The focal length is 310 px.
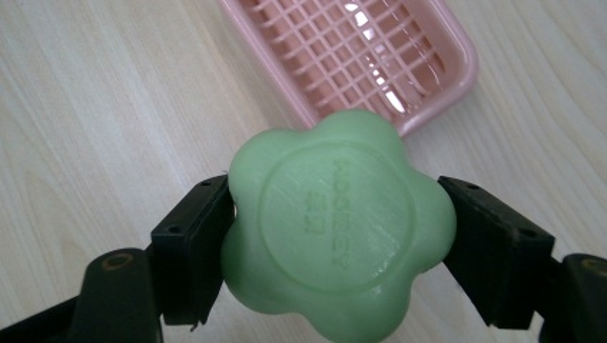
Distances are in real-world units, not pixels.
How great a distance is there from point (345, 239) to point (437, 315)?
0.445 feet

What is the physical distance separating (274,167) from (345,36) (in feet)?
0.368

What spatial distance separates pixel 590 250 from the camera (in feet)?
0.566

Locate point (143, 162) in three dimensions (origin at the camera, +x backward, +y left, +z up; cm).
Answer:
(-17.2, 8.8, 0.5)

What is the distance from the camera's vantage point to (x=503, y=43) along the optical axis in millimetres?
173

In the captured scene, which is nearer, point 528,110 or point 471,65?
point 471,65

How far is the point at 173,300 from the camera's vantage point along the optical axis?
69mm

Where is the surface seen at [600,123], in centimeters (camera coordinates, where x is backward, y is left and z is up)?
(-17.3, -16.6, 2.7)

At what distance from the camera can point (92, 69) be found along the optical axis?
173 millimetres

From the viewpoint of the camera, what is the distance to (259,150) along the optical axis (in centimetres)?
7.8

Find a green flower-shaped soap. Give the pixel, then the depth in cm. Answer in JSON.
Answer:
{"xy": [344, 229], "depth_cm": 7.1}

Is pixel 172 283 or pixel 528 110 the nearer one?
pixel 172 283

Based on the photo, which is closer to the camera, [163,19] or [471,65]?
[471,65]

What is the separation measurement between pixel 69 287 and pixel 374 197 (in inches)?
7.30

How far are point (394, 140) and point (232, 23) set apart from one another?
103mm

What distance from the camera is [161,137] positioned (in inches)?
6.78

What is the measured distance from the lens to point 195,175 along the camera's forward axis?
172mm

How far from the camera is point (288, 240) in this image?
2.85 inches
